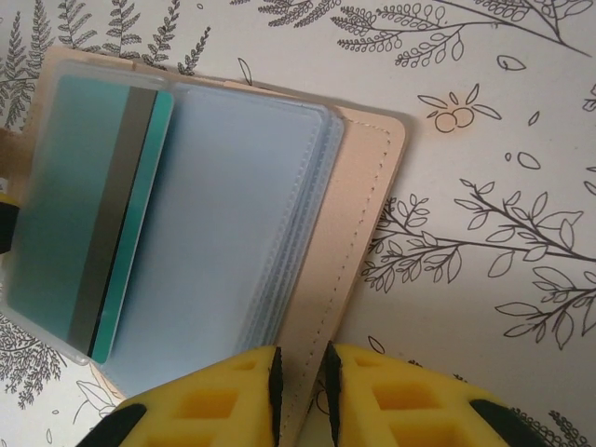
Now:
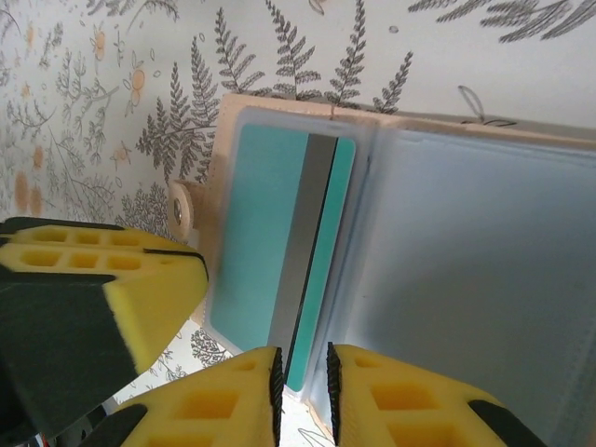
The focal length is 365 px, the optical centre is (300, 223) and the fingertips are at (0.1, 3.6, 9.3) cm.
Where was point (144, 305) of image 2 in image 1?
out of view
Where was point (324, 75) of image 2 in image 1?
[144, 40]
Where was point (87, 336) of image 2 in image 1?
out of view
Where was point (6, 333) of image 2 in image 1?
out of view
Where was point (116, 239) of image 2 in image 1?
out of view
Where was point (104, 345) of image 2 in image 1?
out of view
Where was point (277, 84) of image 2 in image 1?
[106, 43]
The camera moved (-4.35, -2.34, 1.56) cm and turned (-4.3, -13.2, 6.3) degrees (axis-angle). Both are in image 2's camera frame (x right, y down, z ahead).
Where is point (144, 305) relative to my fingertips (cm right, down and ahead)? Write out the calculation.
Same point in image 1: out of view, so can't triangulate
Estimated depth ≈ 11.5 cm
Right of the camera = (x − centre x) × depth / focal length = (144 − 300) × 11.5 / 365 = -4.9 cm
Down from the camera = (y − centre y) × depth / focal length = (305 − 223) × 11.5 / 365 = 2.6 cm
Offset = (right, down, depth) − fingertips = (-4.9, 2.6, 11.5) − (0.1, 3.6, 9.3) = (-5.0, -1.0, 2.2) cm
Between the fingers? no
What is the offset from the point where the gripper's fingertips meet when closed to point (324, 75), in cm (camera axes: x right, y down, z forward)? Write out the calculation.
Same point in image 1: (144, 40)
Lens distortion: small
Corrected for the turn = (144, 40) rotated by (4.3, 13.2, -6.3) degrees = (213, 33)
Disparity in x = 213 − 324 = -111 px
Pixels from centre = 213 − 300 = -87 px
Depth = (focal length × move right − pixels from centre × move ahead) / disparity = (365 × (-4.35) − (-87) × 1.56) / (-111) = (-1587.75 − (-135.72)) / (-111) = -1452.03 / (-111) = 13.1 cm
Right of the camera = (x − centre x) × depth / focal length = (324 − 300) × 13.1 / 365 = 0.9 cm
Down from the camera = (y − centre y) × depth / focal length = (75 − 223) × 13.1 / 365 = -5.3 cm
Offset = (right, down, depth) − fingertips = (0.9, -5.3, 13.1) − (0.1, 3.6, 9.3) = (0.8, -8.9, 3.8) cm
Between the fingers? no
